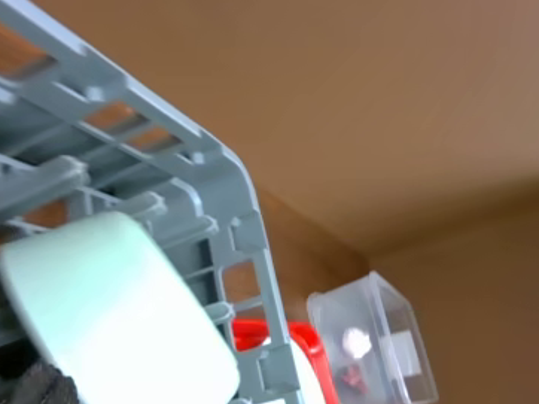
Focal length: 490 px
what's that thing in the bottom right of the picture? a clear plastic container
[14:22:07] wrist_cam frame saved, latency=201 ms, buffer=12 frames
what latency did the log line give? the log line gave a latency of 201 ms.
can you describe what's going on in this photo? it's a tilted, slightly blurry close-up of a grey plastic basket with openings in its sides, and a smooth pale green object in front of it. behind the basket there's something red and white next to a see-through plastic container. the background is plain brown.
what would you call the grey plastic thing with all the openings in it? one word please basket
Please say if the point at (x=115, y=331) is on the left or right of the tool. left
